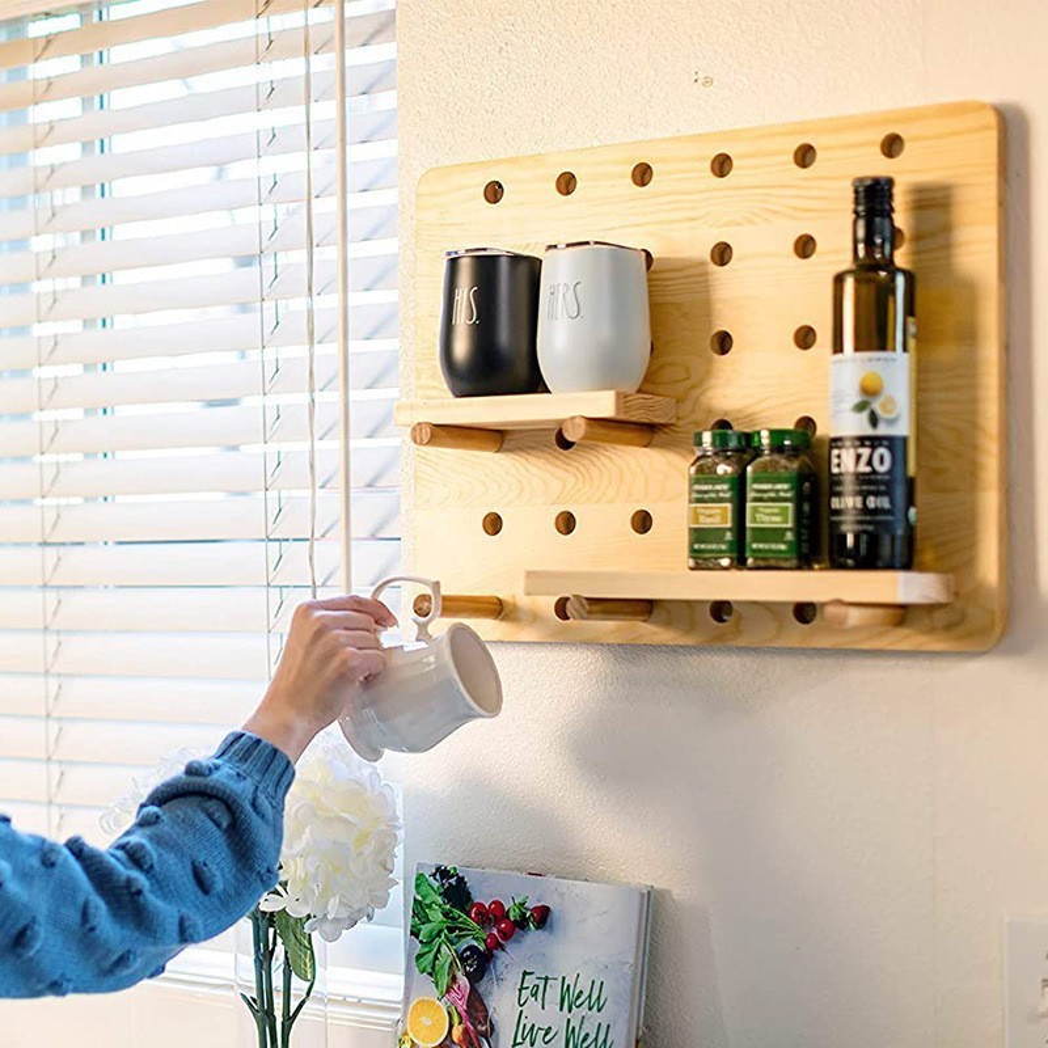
A string stretched from the surface at (x=920, y=694) to the white ceramic mug at (x=423, y=687) would measure 0.4 m.
Measured from the camera, the black tumbler is 1.8 m away.
In camera coordinates, the spice jar at (x=780, y=501) has a depth of 1.7 m.
